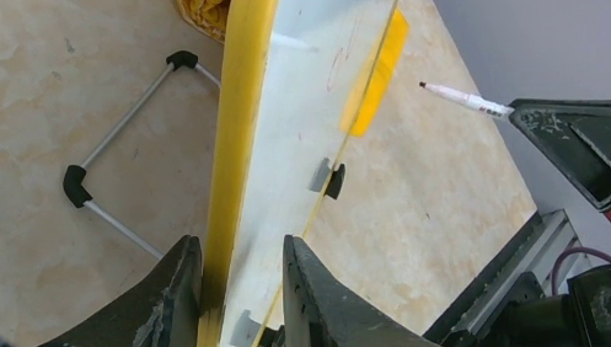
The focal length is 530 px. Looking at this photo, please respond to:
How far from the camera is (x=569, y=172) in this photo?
36.3 cm

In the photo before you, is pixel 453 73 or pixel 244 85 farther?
pixel 453 73

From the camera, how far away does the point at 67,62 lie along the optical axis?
32.3cm

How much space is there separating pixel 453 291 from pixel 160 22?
15.01 inches

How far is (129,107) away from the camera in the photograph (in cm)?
34.6

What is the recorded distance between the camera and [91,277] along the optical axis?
28.6 centimetres

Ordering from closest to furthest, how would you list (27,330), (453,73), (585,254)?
(27,330) → (453,73) → (585,254)

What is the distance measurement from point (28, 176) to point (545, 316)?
499 millimetres

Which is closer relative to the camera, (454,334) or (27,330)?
(27,330)

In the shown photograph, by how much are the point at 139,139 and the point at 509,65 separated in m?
0.652

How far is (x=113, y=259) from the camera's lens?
0.300 metres

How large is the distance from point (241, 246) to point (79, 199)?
0.198 meters

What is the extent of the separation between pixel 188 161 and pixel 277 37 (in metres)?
0.281

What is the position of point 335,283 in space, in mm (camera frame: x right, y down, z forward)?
(5, 22, 109)

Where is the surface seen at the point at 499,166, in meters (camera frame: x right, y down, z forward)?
(0.257, -0.009, 0.749)

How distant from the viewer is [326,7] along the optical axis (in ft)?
0.466

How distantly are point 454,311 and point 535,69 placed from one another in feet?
1.435

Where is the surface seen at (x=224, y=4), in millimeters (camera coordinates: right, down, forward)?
(-63, -128, 400)

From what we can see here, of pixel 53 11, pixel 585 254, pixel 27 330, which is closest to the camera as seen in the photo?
pixel 27 330

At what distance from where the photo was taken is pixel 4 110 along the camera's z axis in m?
0.282

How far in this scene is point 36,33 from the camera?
0.314 m

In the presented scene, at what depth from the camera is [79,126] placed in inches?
12.35

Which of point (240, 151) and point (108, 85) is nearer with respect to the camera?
point (240, 151)
